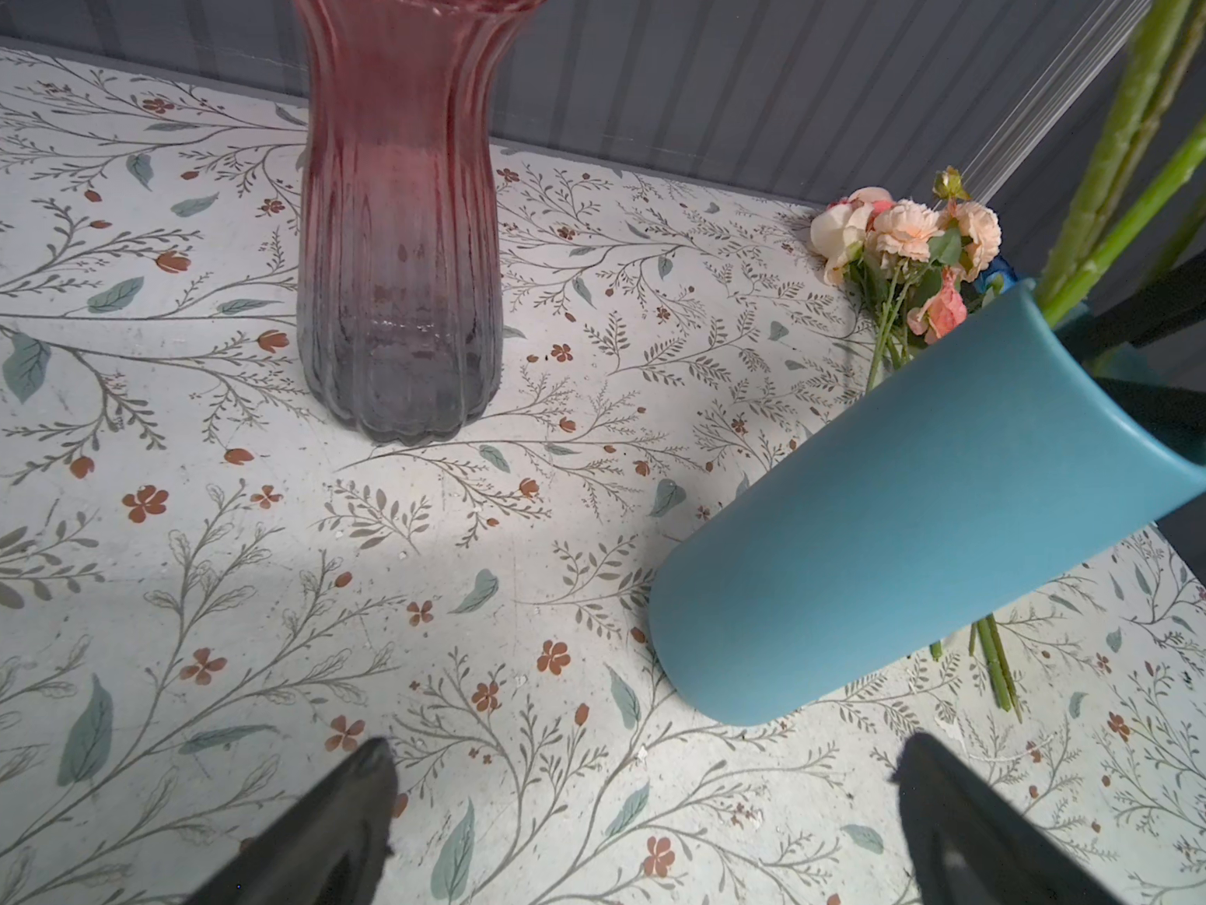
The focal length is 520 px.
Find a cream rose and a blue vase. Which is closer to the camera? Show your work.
Cream rose: at (975, 217), depth ≈ 51.9 cm
Blue vase: at (985, 473), depth ≈ 14.6 cm
Comparison: 14.6 < 51.9
Closer: blue vase
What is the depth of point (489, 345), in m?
0.272
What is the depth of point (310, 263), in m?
0.222
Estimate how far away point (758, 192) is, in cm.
64.0
